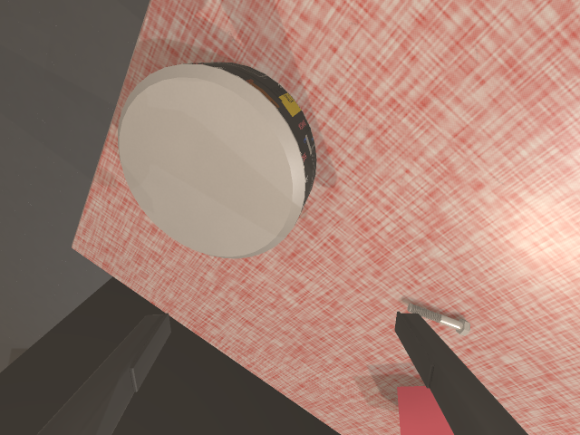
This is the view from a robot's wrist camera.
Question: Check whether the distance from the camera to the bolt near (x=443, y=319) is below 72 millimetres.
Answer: nope

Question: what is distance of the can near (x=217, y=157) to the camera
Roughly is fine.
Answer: 110 millimetres

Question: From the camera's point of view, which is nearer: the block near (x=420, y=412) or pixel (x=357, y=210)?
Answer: pixel (x=357, y=210)

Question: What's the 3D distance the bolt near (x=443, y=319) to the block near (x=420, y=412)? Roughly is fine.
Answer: 74 millimetres

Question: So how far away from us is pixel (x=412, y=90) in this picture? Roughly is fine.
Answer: 114 millimetres

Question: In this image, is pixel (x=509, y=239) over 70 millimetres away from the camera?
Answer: yep

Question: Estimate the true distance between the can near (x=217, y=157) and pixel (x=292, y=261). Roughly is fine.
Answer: 84 millimetres

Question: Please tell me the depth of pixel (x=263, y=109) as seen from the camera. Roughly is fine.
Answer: 99 millimetres

